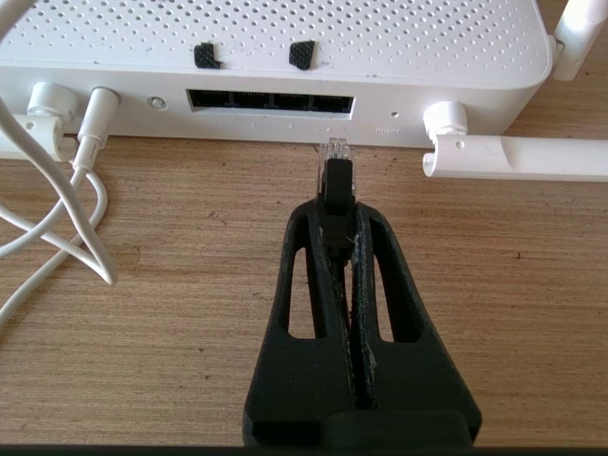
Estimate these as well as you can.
> How far would I have to move to get from the white router at (249, 38) to the point at (83, 273) in a straight line?
10.6 cm.
> At what distance from the camera does the point at (5, 305) appear?
13.7 cm.
> Which one is more in the foreground, the point at (587, 431) or the point at (576, 171)?
The point at (587, 431).
> how far away is the white router at (249, 38) from the camera in this shot
15.0 cm.
> What is the depth value of the point at (574, 266)?
15.0 cm.
> Distance between the point at (576, 171) and the point at (5, 305) please
20.8 cm.
> What's the camera's distance to the point at (227, 35)?
15.0 cm.
